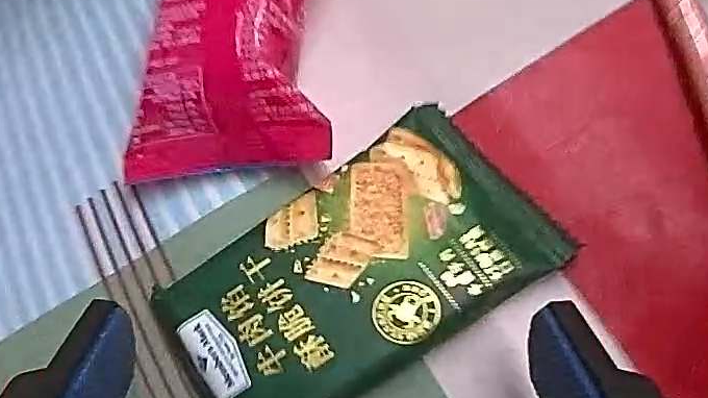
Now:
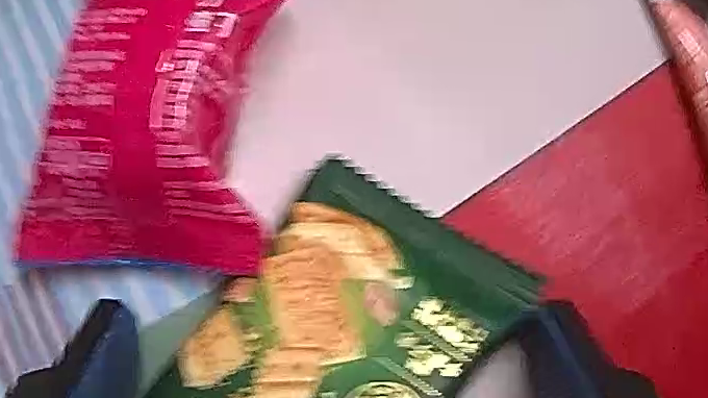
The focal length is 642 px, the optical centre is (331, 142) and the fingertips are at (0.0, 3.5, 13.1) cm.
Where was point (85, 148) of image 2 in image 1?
[182, 77]
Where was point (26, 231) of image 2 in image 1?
[131, 154]
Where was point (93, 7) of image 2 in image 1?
out of view
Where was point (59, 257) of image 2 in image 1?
[160, 171]
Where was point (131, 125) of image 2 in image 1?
[218, 55]
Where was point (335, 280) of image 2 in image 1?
[403, 193]
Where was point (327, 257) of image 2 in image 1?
[403, 174]
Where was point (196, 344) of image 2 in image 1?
[281, 215]
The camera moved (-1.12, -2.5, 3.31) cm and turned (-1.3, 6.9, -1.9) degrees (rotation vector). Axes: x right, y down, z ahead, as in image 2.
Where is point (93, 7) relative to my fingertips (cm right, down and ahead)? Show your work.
Match in image 1: out of view, so can't triangulate
Depth by eye ≈ 13.4 cm
Right of the camera ≈ -5.3 cm
Down from the camera ≈ -3.0 cm
From the fingertips = (right, down, depth) - fingertips = (-5.3, -3.0, 13.4) - (0.0, 3.5, 13.1) = (-5.3, -6.5, 0.3) cm
Would the fingertips close on that exact spot? no
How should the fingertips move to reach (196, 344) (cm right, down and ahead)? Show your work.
Match in image 1: (281, 215)
Lens distortion: small
Without the rotation = (281, 215) rotated by (1.3, -6.9, 1.9) degrees = (200, 198)
Parallax in y = 198 - 344 = -146 px
Pixels from centre = 198 - 142 = 56 px
Depth = (focal length * move down - pixels from centre * move ahead) / parallax = (642 * (-2.5) - 56 * 3.31) / (-146) = (-1605 - 185.36) / (-146) = -1790.36 / (-146) = 12.3 cm
Right of the camera ≈ -2.7 cm
Down from the camera ≈ 4.0 cm
From the fingertips = (right, down, depth) - fingertips = (-2.7, 4.0, 12.3) - (0.0, 3.5, 13.1) = (-2.7, 0.5, -0.8) cm
Would the fingertips close on that exact spot? maybe
